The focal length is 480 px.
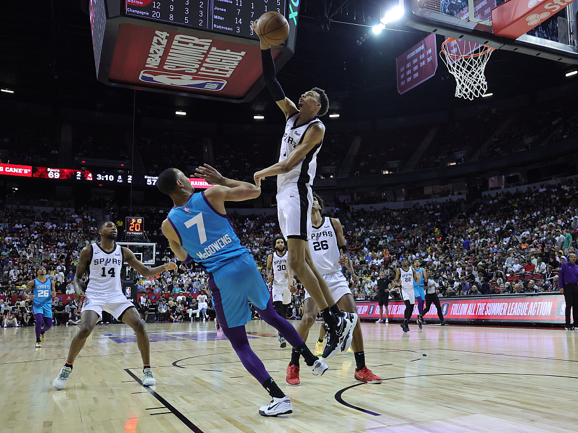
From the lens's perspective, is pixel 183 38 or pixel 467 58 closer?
pixel 183 38

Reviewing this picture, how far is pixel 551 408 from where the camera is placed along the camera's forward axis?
3.70 m

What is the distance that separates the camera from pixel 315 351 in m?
8.43

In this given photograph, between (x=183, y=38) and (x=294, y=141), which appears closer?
(x=294, y=141)

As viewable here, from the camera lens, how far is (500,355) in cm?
728

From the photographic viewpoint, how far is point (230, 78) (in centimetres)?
1151

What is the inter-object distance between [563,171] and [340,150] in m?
14.6

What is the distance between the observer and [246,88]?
11967 mm

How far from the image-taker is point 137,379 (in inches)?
229

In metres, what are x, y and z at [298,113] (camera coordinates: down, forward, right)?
(-1.09, 5.04, 0.10)

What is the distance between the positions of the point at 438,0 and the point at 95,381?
7.58m

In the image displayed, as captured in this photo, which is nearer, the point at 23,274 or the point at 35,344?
the point at 35,344

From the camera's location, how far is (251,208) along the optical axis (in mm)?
36411

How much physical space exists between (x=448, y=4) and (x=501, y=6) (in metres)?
0.90

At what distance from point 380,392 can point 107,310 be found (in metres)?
3.45

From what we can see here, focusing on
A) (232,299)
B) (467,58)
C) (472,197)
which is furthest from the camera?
(472,197)

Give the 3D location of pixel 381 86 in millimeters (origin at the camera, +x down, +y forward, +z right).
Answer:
(-8296, 30623, 5907)

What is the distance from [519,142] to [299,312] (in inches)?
669

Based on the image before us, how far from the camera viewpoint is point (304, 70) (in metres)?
27.1

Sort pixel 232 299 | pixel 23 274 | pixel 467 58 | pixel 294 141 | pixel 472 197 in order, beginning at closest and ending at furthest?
pixel 232 299 → pixel 294 141 → pixel 467 58 → pixel 23 274 → pixel 472 197

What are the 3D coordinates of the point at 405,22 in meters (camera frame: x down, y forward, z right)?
(-3.07, 7.59, 1.84)

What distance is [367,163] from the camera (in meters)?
34.1

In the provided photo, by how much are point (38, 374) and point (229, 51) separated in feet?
23.6
